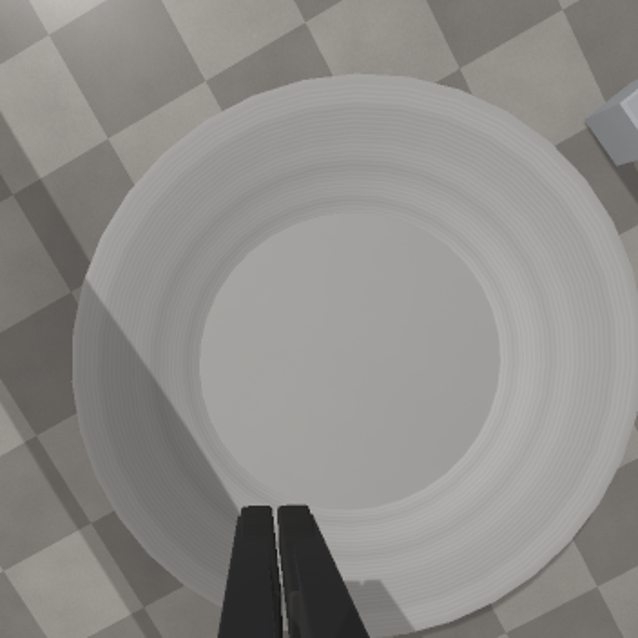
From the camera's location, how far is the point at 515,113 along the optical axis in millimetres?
212

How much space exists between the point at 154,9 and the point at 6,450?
0.17 m

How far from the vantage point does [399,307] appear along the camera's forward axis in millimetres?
208

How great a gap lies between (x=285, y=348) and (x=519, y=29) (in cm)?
14.3

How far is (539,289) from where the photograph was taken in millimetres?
208

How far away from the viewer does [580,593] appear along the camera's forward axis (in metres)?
0.23

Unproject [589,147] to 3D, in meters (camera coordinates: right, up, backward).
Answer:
(0.099, 0.063, -0.217)

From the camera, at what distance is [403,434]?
0.21 meters

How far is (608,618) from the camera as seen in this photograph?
0.23 m

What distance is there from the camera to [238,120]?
7.10 inches

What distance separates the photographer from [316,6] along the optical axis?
7.84 inches

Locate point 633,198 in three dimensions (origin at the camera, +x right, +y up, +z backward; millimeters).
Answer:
(116, 45, -220)
